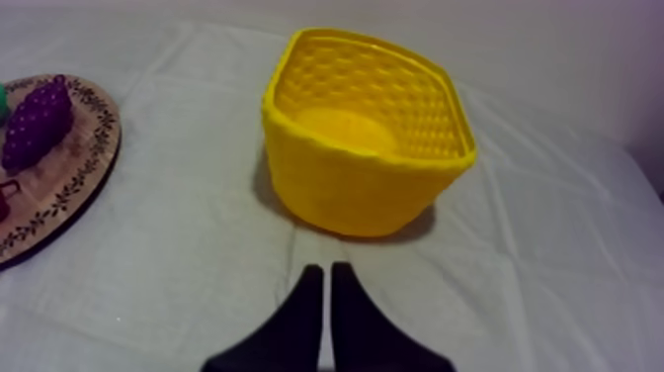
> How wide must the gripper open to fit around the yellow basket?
0.159 meters.
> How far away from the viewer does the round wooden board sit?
0.296 meters.
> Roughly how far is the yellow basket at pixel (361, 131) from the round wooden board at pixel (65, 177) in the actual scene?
0.335 meters.
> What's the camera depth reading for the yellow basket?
0.460 meters.
